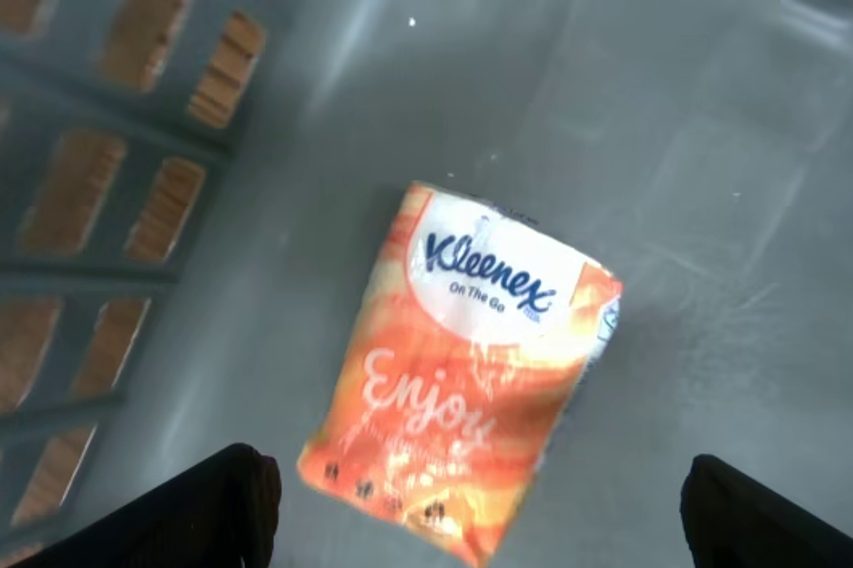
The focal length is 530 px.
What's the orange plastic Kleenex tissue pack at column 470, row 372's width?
4.9 centimetres

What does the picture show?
An orange and white Kleenex pack lies on a grey plastic surface beside a slotted side, with two black gripper fingers at the bottom edge.

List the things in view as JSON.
["orange and white Kleenex tissue pack", "grey plastic surface with slotted side", "two black gripper fingers"]

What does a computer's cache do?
It keeps often-used data close at hand so it can be reached faster.

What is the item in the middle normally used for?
Wiping noses or hands

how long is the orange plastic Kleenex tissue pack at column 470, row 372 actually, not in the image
7.3 centimetres

